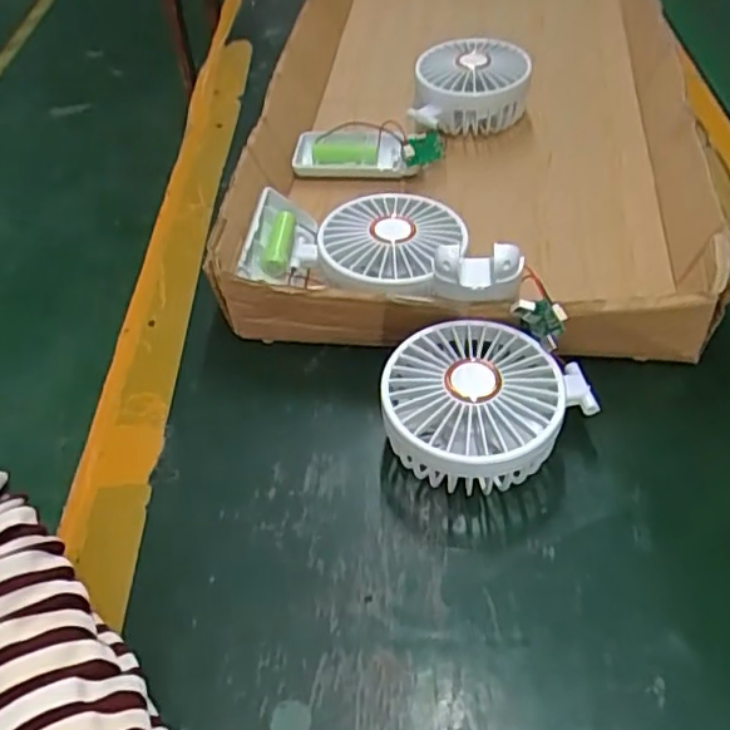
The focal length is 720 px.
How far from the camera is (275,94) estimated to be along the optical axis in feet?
1.713

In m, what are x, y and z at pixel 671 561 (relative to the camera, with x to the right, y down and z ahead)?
(0.138, 0.089, 0.323)

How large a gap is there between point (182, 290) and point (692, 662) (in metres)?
0.345

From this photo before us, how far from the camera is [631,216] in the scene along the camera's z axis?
0.492 meters

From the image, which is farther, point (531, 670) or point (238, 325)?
point (238, 325)

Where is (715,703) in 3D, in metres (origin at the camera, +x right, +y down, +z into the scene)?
(0.138, 0.133, 0.282)

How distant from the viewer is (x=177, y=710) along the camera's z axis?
29.4 centimetres

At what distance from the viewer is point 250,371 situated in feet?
1.372

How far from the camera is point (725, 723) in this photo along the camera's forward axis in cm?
27.8

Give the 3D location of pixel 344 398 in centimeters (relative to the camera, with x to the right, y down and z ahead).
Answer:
(-1.2, 1.9, 39.9)

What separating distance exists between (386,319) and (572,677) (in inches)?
7.74

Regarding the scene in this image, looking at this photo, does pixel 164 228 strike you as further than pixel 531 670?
Yes

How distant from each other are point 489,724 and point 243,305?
0.245 meters

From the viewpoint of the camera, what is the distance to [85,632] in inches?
10.63

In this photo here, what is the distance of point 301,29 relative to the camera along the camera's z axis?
0.580 meters

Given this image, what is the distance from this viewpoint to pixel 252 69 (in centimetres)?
64.7

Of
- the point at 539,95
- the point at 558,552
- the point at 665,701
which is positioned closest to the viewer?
the point at 665,701

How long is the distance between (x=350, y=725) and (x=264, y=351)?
216 mm

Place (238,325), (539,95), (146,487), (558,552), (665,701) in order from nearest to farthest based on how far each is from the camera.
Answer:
(665,701) → (558,552) → (146,487) → (238,325) → (539,95)

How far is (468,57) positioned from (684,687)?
452mm

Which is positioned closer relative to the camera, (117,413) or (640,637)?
(640,637)

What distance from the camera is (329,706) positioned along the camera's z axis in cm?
29.3

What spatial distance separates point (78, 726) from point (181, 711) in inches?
2.77
